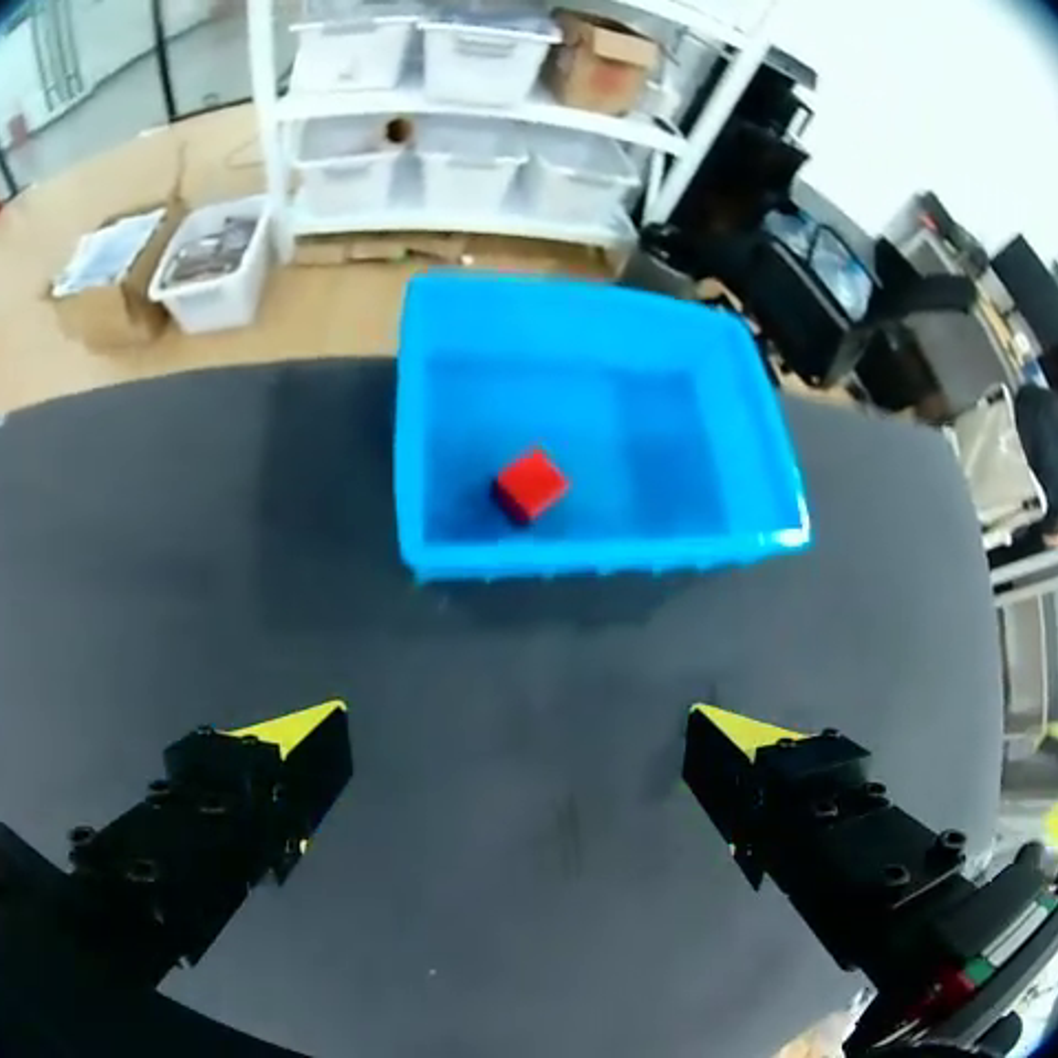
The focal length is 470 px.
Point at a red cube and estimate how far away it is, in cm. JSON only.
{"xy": [532, 483], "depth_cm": 25.0}
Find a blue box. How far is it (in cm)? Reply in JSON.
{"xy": [587, 554], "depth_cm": 20.2}
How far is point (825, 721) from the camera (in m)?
0.284
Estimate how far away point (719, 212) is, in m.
1.173
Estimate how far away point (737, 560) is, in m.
0.286
